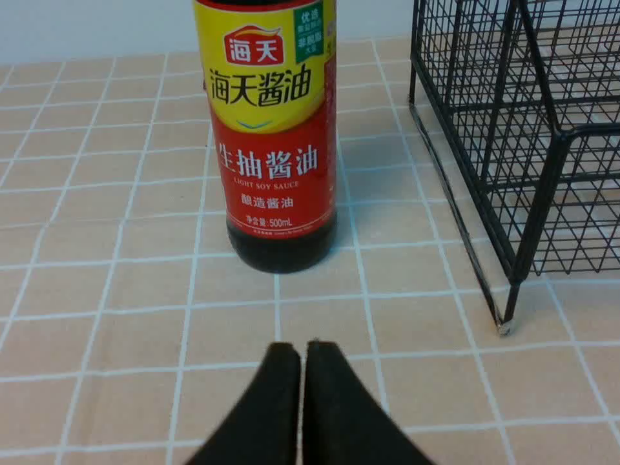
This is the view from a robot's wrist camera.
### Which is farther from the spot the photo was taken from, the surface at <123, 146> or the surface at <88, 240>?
the surface at <123, 146>

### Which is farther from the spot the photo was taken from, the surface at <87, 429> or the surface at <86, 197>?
the surface at <86, 197>

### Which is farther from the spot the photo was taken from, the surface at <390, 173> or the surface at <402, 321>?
the surface at <390, 173>

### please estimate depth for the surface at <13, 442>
25.5 cm

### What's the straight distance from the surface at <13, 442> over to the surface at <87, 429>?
3.2 cm

